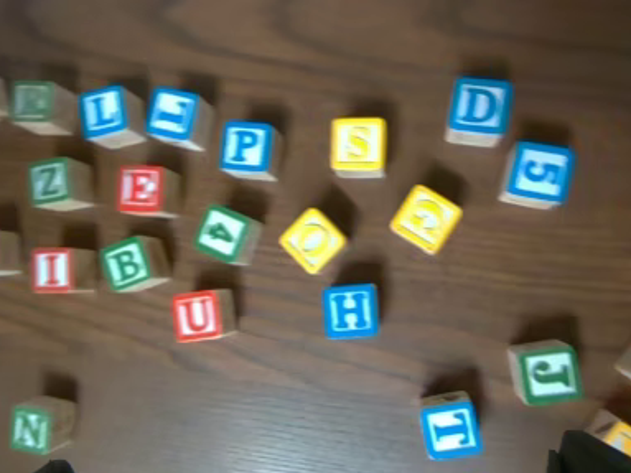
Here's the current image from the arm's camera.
[INFO] the yellow cube at (313, 239) width across (cm): 3.2
[INFO] the block at (427, 216) width estimate (cm): 3.3
